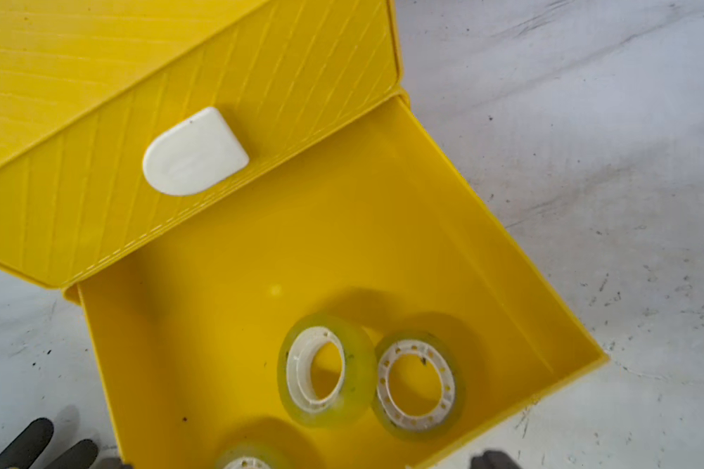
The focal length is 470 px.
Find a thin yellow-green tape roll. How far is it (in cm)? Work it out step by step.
Pixel: (316, 408)
Endpoints: (278, 369), (375, 369)
Apparent size = 375 - 278 = 97 px
Real size: about 4.8 cm
Distance = focal length * real size / apparent size = 470 * 4.8 / 97 = 23.3 cm
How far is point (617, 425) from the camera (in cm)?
26.2
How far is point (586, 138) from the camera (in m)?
0.338
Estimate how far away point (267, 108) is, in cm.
19.1
